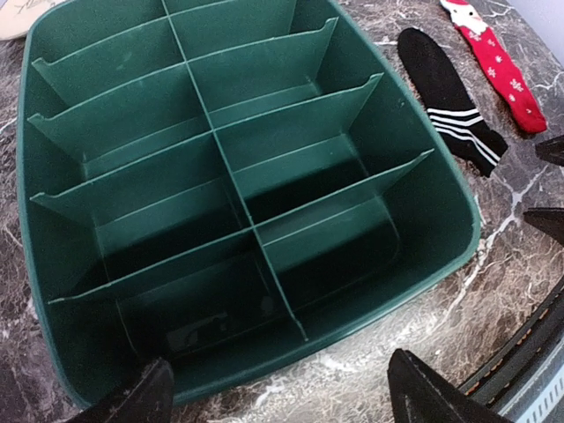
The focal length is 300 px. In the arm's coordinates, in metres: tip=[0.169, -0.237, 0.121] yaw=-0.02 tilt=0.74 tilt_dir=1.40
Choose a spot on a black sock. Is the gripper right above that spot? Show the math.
Black sock: at (471, 140)
Spot straight below the gripper: (273, 360)
Error right in the picture ~ 0.208 m
Error up in the picture ~ 0.166 m
Picture right, in the arm's axes = (cos(yaw), sin(yaw)) = (cos(-0.02), sin(-0.02)) = (1.000, -0.020)
Picture up, in the arm's axes = (-sin(yaw), cos(yaw)) = (0.020, 1.000)
Move = error right * picture right + error up * picture up = 0.208 * (1.000, -0.020) + 0.166 * (0.020, 1.000) = (0.211, 0.162) m
Goal = tip + move = (0.169, -0.237) + (0.211, 0.162) = (0.380, -0.075) m
Distance to move = sqrt(0.211**2 + 0.162**2) = 0.266 m
Lined up (within 0.02 m)? 0.266 >= 0.02, so no
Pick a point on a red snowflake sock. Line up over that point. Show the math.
Red snowflake sock: at (500, 70)
Spot straight below the gripper: (273, 360)
Error right in the picture ~ 0.317 m
Error up in the picture ~ 0.292 m
Picture right, in the arm's axes = (cos(yaw), sin(yaw)) = (cos(-0.02), sin(-0.02)) = (1.000, -0.020)
Picture up, in the arm's axes = (-sin(yaw), cos(yaw)) = (0.020, 1.000)
Move = error right * picture right + error up * picture up = 0.317 * (1.000, -0.020) + 0.292 * (0.020, 1.000) = (0.323, 0.286) m
Goal = tip + move = (0.169, -0.237) + (0.323, 0.286) = (0.492, 0.049) m
Distance to move = sqrt(0.323**2 + 0.286**2) = 0.431 m
Already lined up (within 0.02 m)? 0.431 >= 0.02, so no
